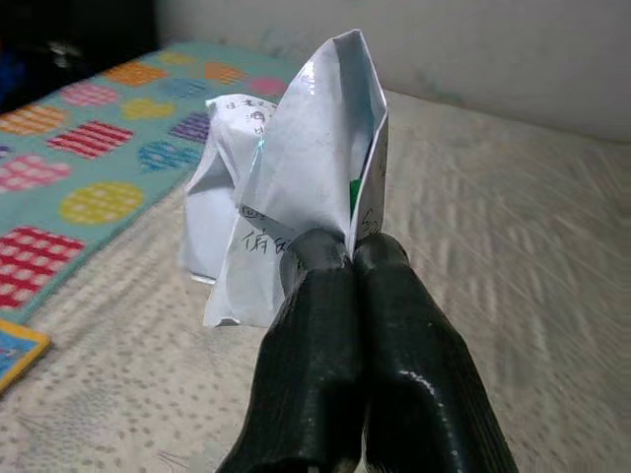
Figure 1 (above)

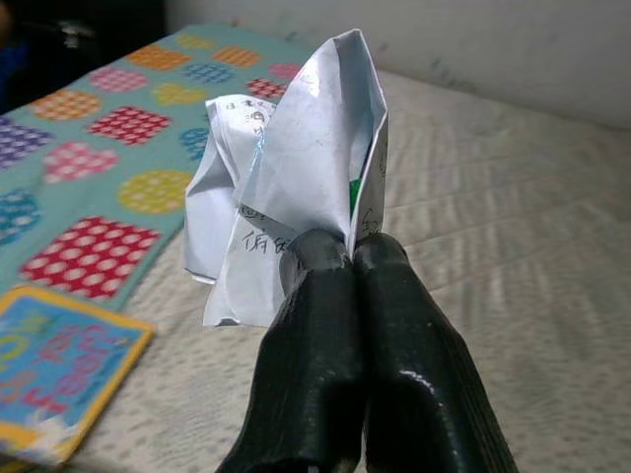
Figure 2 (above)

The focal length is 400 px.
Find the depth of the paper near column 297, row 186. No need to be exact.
approximately 4in
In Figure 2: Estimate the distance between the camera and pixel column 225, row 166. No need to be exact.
approximately 5in
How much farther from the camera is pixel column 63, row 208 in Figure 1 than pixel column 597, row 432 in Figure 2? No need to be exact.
8in
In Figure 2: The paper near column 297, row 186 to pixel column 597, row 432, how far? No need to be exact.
approximately 22in
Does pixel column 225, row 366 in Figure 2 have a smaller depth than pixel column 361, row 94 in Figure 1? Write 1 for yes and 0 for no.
0
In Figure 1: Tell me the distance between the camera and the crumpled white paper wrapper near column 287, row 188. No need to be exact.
approximately 4in
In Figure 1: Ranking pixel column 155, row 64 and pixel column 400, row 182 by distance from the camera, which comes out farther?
pixel column 155, row 64
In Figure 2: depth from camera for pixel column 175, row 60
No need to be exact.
approximately 44in
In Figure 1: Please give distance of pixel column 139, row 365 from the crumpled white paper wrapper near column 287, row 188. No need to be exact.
approximately 17in
